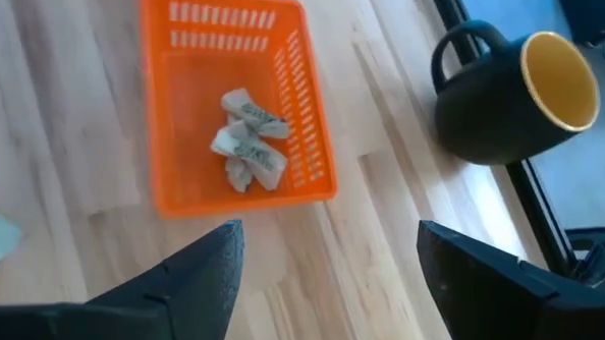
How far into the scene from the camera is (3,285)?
187 millimetres

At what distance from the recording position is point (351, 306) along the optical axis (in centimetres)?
25.9

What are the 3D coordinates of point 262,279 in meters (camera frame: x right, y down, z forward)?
(-0.029, 0.080, 0.240)

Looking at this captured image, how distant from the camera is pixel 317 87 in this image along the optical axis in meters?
0.235

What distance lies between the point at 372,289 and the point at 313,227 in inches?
2.82

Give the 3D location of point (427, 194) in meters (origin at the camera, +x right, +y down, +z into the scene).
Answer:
(0.120, 0.024, 0.318)

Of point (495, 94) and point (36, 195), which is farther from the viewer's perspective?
point (495, 94)

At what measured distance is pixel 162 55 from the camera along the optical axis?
0.839ft

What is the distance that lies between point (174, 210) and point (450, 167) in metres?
0.274

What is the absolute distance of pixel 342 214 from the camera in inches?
10.98

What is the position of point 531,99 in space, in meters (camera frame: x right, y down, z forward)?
(0.169, -0.052, 0.244)

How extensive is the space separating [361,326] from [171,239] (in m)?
0.159

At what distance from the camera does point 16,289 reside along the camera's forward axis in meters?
0.189

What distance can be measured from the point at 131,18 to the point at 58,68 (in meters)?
0.067

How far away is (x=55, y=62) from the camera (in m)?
0.231

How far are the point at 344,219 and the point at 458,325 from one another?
0.642ft

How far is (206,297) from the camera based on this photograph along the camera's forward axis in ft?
0.243

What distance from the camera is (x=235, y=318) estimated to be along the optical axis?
0.227 metres

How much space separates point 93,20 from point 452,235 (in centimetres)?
28.6

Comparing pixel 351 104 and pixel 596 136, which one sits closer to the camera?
pixel 351 104

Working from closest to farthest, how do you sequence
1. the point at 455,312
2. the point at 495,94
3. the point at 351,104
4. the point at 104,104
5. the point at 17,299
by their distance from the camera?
1. the point at 455,312
2. the point at 17,299
3. the point at 104,104
4. the point at 495,94
5. the point at 351,104

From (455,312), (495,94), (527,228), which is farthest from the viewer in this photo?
(527,228)

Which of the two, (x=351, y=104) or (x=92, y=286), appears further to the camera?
(x=351, y=104)
